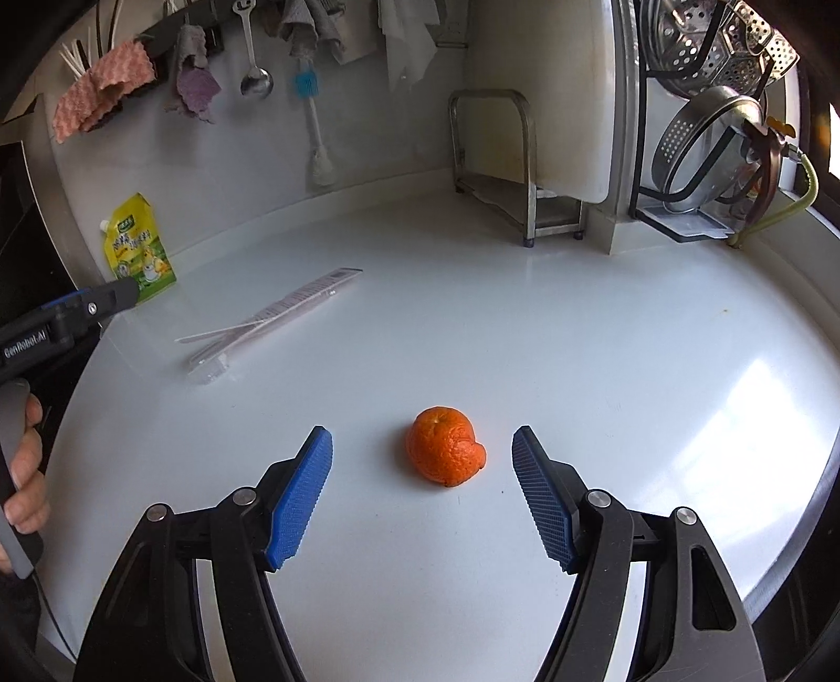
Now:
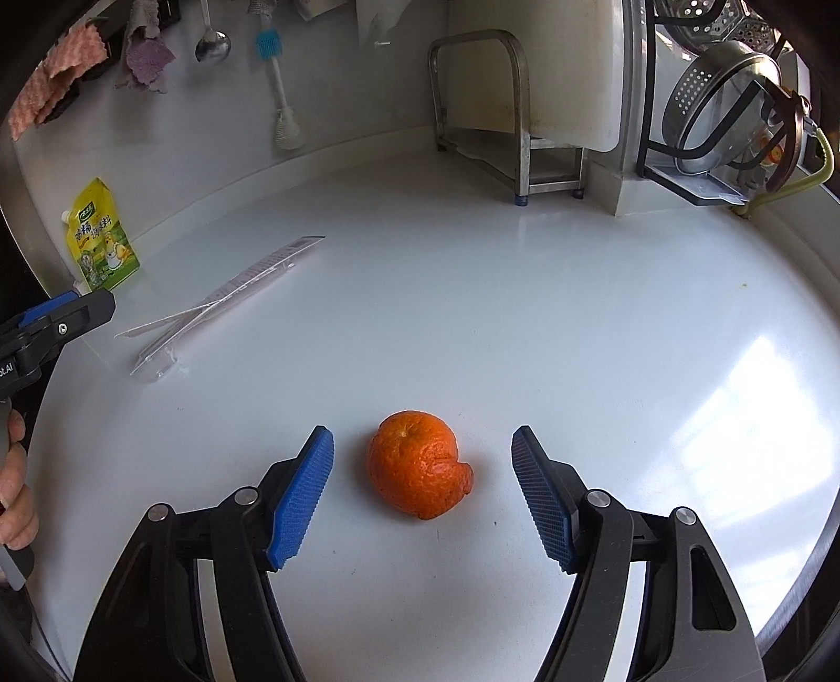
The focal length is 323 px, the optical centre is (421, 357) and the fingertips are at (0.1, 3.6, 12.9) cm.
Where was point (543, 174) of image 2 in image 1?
[547, 219]
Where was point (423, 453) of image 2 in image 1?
[451, 433]
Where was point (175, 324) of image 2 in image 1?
[225, 336]
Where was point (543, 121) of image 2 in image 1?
[548, 175]
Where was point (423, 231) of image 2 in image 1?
[445, 268]
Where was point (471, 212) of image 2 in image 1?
[485, 251]
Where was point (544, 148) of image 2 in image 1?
[548, 197]
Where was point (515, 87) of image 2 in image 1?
[525, 143]
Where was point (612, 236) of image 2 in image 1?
[608, 273]
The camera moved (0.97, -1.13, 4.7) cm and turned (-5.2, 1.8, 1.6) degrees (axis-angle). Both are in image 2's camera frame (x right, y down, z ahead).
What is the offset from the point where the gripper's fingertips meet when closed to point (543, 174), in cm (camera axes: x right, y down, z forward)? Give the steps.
In image 1: (547, 219)
Lens distortion: too large to triangulate
Depth by eye ≈ 25.1 cm
Right of the camera ≈ 11.3 cm
Down from the camera ≈ -17.1 cm
From the fingertips = (right, down, depth) - fingertips = (11.3, -17.1, 25.1) - (0.1, 3.6, 12.9) = (11.2, -20.7, 12.2) cm
Between the fingers? no
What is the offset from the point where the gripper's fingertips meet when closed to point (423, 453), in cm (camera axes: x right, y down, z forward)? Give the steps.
In image 1: (451, 433)
Lens distortion: small
Without the rotation = (451, 433) rotated by (5.2, -1.8, -1.6) degrees = (442, 402)
Shift in y = 402 - 453 = -51 px
Pixels from centre = 402 - 357 = 45 px
Depth = (focal length · move down - pixels from centre · move ahead) / shift = (323 · (-1.13) - 45 · 4.7) / (-51) = (-364.99 - 211.5) / (-51) = -576.49 / (-51) = 11.3 cm
Right of the camera = (x - centre x) · depth / focal length = (423 - 421) · 11.3 / 323 = 0.1 cm
Down from the camera = (y - centre y) · depth / focal length = (453 - 357) · 11.3 / 323 = 3.4 cm
From the fingertips = (right, down, depth) - fingertips = (0.1, 3.4, 11.3) - (0.1, 3.6, 12.9) = (0.0, -0.2, -1.6) cm
Between the fingers? yes
